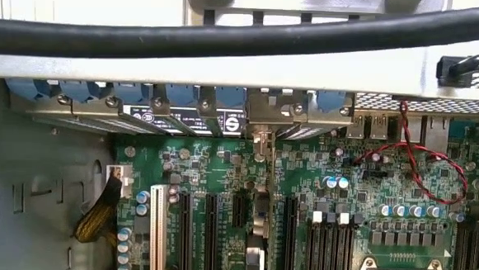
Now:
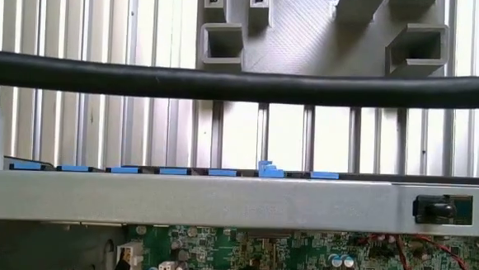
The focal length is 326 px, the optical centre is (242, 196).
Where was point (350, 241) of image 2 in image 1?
[345, 163]
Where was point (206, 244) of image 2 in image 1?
[199, 167]
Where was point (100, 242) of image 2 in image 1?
[88, 160]
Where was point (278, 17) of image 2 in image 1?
out of view
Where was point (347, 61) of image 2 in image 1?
out of view
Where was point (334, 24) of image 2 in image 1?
out of view
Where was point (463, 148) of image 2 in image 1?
hidden
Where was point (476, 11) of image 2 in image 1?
out of view
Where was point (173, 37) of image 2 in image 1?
out of view
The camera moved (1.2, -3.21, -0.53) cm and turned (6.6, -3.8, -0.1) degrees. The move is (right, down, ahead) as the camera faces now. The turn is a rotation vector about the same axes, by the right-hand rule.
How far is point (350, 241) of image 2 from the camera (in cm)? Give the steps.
Match in image 1: (345, 163)
Lens distortion: small
Without the rotation = (345, 163) rotated by (-6.6, 3.8, 0.1) degrees = (369, 201)
Parallax in y = 201 - 241 = -40 px
Pixels from centre = 201 - 196 = 5 px
Depth = (focal length * move down - pixels from centre * move ahead) / parallax = (326 * (-3.21) - 5 * (-0.53)) / (-40) = (-1046.46 - (-2.65)) / (-40) = -1043.81 / (-40) = 26.1 cm
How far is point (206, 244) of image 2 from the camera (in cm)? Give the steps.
Match in image 1: (199, 167)
Lens distortion: small
Without the rotation = (199, 167) rotated by (-6.6, 3.8, 0.1) degrees = (221, 205)
Parallax in y = 205 - 244 = -39 px
Pixels from centre = 205 - 196 = 9 px
Depth = (focal length * move down - pixels from centre * move ahead) / parallax = (326 * (-3.21) - 9 * (-0.53)) / (-39) = (-1046.46 - (-4.77)) / (-39) = -1041.69 / (-39) = 26.7 cm
